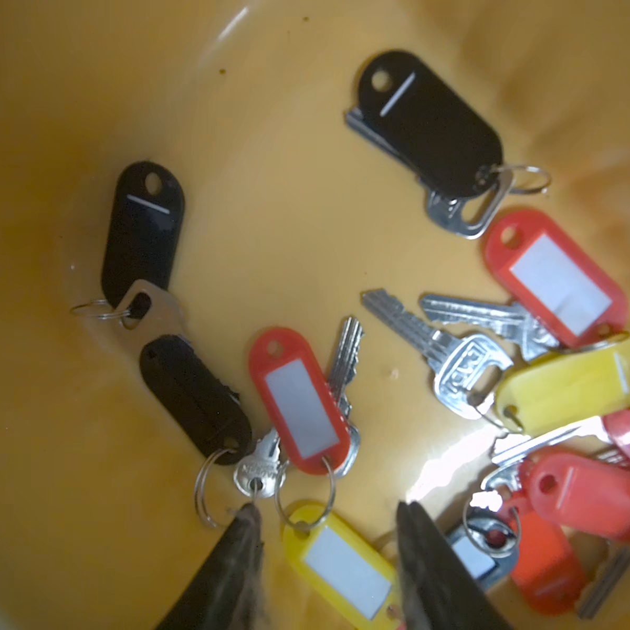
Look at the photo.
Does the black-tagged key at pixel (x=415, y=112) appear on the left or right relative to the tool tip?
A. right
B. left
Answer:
A. right
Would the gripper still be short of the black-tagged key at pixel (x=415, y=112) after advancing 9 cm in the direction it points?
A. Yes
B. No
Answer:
B. No
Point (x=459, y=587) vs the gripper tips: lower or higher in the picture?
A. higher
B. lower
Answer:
B. lower
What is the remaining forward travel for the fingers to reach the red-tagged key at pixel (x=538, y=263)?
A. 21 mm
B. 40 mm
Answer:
B. 40 mm
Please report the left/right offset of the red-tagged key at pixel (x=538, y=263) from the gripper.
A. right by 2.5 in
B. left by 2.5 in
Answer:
A. right by 2.5 in
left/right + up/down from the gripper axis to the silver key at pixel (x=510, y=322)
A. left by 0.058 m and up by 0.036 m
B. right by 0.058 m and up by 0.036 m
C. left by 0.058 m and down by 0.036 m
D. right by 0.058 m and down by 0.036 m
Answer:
B. right by 0.058 m and up by 0.036 m
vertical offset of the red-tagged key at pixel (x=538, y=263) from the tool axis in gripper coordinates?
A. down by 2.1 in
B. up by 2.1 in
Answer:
B. up by 2.1 in
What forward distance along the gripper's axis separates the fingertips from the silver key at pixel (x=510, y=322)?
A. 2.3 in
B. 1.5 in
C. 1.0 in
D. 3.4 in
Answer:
B. 1.5 in
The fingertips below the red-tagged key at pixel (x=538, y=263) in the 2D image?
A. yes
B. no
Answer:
A. yes
